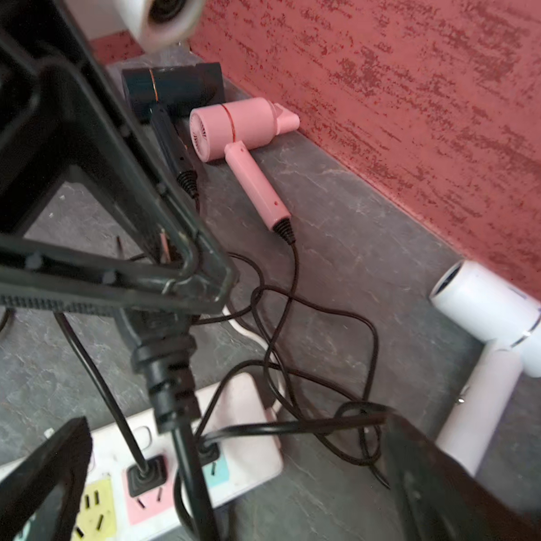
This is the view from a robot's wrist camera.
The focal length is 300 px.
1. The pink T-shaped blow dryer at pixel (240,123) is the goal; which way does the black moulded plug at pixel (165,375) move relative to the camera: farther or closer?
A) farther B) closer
A
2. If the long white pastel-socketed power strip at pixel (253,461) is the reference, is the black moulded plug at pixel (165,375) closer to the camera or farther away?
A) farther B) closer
B
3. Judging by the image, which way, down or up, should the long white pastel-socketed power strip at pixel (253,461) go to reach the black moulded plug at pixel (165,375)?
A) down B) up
B
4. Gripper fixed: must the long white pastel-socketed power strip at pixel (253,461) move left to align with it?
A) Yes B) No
A
